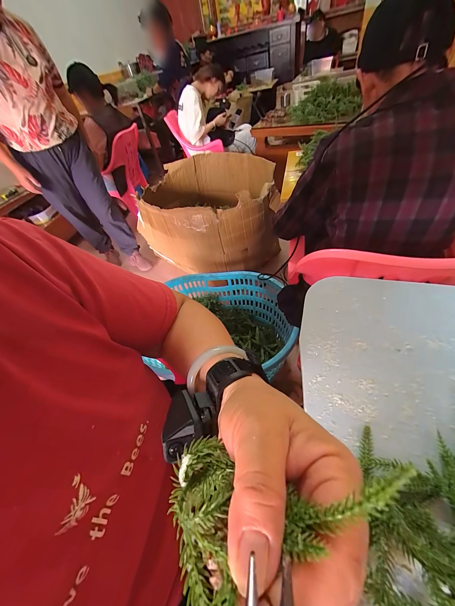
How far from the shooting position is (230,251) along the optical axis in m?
1.155

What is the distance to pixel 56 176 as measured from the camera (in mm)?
1174

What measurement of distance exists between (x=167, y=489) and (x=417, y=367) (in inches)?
11.84

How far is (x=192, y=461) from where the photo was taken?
0.135 metres

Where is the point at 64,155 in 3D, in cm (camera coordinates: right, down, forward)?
(-78.1, -70.4, 113.5)

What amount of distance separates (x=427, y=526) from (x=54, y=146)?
1.584 meters

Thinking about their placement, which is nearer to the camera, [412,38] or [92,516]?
[92,516]

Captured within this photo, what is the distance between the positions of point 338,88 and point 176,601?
2025mm

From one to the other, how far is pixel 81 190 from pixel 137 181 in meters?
0.674

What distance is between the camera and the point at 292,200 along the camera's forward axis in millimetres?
680

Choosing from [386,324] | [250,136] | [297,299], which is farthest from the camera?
[250,136]

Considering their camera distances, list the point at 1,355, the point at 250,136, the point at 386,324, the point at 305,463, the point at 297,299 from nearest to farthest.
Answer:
the point at 305,463 < the point at 1,355 < the point at 386,324 < the point at 297,299 < the point at 250,136

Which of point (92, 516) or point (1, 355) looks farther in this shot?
point (92, 516)

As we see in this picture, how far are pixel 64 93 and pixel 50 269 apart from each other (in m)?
1.434

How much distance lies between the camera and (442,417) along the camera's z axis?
226mm

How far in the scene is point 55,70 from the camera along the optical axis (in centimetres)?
107.7

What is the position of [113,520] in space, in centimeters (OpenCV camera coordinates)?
(-9.6, 18.5, 20.1)

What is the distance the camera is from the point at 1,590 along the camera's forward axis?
14.0 centimetres

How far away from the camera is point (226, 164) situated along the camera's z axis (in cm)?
147.1

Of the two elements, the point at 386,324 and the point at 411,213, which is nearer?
the point at 386,324

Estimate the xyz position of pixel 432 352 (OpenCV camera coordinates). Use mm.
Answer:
(229, 55, 265)

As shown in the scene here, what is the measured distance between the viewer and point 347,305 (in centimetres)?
32.2

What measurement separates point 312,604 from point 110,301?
234 millimetres
